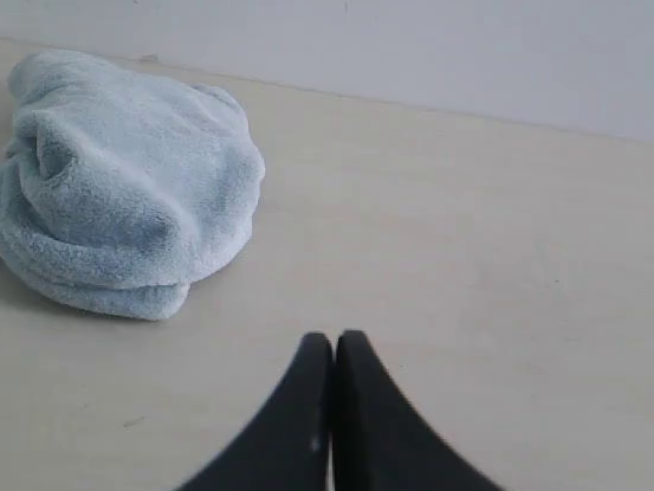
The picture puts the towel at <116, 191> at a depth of 32.6 centimeters.
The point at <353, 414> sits 8.8 centimeters from the camera.
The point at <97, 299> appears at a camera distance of 35.4 centimeters.
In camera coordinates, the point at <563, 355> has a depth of 37.7 centimeters.
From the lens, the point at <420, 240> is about 45.7 centimeters away.
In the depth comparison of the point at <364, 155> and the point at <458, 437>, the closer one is the point at <458, 437>.
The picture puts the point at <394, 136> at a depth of 60.3 centimeters.
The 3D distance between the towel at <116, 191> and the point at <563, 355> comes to 29.1 centimeters.
